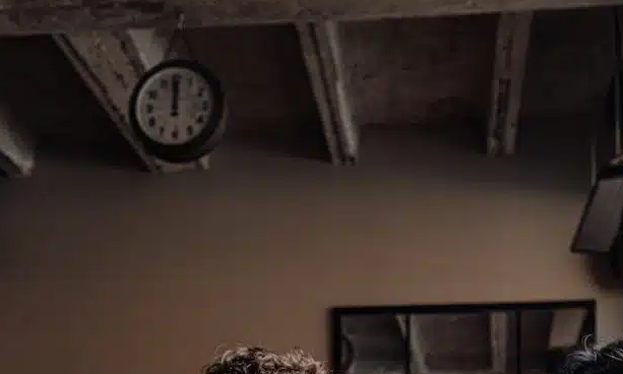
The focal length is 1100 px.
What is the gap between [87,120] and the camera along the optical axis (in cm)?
479

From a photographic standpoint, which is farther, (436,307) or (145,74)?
(436,307)

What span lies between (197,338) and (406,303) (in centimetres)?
91

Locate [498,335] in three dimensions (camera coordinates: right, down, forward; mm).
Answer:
(776, 618, 4579)

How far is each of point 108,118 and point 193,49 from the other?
914mm

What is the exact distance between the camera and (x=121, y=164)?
4.90 m

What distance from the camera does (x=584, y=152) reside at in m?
4.65

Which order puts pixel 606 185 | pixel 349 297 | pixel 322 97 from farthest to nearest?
pixel 349 297 > pixel 322 97 > pixel 606 185

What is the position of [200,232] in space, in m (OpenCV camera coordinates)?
(-0.49, 0.20, 4.83)

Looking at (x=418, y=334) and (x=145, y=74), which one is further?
(x=418, y=334)

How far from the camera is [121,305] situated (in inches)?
190

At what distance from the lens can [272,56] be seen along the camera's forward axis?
13.4 ft

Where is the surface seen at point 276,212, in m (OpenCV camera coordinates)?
(-0.15, 0.11, 4.79)

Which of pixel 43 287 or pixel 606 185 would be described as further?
pixel 43 287

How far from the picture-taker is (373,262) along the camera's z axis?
4729 millimetres

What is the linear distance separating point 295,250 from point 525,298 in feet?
3.27

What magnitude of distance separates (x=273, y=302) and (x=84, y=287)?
0.85 meters

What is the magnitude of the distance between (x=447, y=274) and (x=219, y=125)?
1.76m

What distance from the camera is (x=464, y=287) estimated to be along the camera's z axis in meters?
4.67

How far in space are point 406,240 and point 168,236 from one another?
41.0 inches

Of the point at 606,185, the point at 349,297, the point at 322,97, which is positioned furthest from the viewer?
the point at 349,297

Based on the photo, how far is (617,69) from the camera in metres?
3.51

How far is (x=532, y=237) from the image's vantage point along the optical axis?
4.64 m
